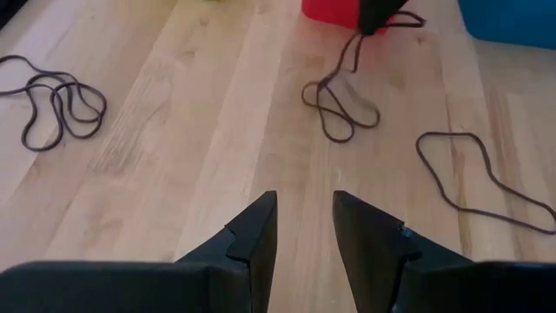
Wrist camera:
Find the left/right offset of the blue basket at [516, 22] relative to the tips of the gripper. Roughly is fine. 27 cm to the right, roughly.
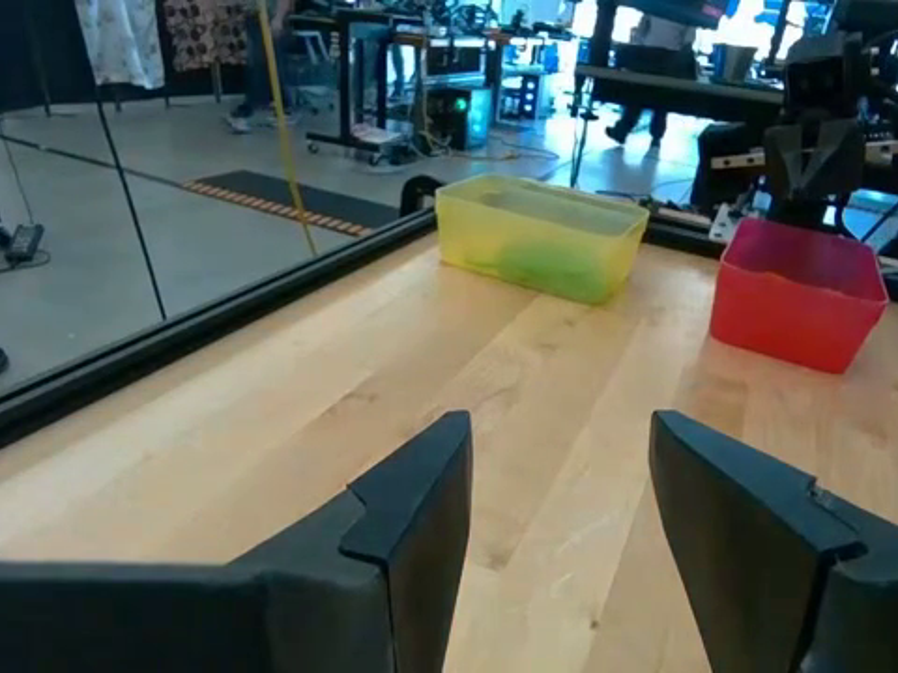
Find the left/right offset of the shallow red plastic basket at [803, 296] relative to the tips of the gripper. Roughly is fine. 22 cm to the right, roughly.
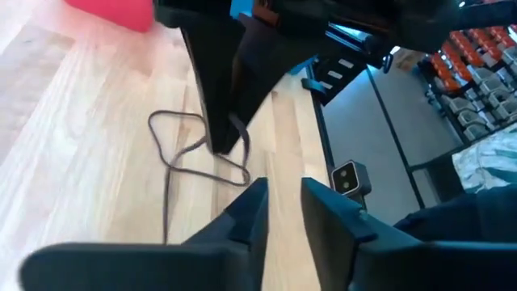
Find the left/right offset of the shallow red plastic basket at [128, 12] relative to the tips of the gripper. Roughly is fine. 19 cm to the left, roughly.
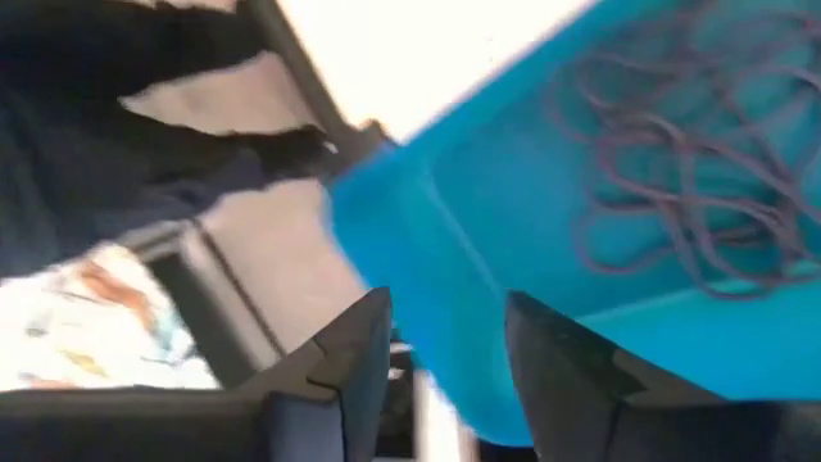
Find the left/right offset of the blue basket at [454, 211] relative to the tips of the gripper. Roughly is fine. 1 cm to the right, roughly.
